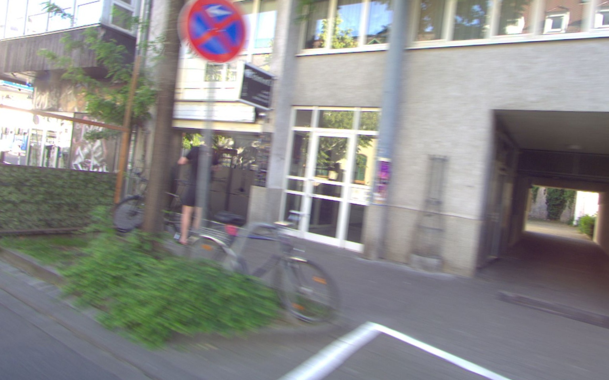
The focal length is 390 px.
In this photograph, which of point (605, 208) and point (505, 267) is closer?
point (505, 267)

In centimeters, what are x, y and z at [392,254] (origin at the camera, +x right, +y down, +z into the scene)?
(174, 121, 757)

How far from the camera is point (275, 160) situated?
8.93 metres

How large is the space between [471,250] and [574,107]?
2770 mm

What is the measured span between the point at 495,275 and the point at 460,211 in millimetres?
1473

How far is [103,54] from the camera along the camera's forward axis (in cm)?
983

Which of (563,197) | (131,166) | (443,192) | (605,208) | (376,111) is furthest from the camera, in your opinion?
(563,197)

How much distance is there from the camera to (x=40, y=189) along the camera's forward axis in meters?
5.96

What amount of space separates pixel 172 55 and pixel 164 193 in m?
1.53

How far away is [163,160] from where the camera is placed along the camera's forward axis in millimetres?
4648

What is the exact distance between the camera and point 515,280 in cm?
710

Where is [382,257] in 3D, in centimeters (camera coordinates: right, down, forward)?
(155, 129, 767)

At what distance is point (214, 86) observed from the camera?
10134 millimetres

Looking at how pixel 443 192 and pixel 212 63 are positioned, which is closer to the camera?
pixel 212 63

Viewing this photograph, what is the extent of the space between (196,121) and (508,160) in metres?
7.85

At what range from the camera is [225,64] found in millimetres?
3594

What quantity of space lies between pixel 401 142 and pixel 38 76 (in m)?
13.5

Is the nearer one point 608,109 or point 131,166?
point 608,109

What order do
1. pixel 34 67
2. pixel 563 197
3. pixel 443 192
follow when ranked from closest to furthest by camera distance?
pixel 443 192 < pixel 34 67 < pixel 563 197

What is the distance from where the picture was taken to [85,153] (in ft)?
42.3

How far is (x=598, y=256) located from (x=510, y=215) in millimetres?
4546

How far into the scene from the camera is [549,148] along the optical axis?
994cm

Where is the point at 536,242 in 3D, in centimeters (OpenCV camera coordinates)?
(899, 198, 1464)
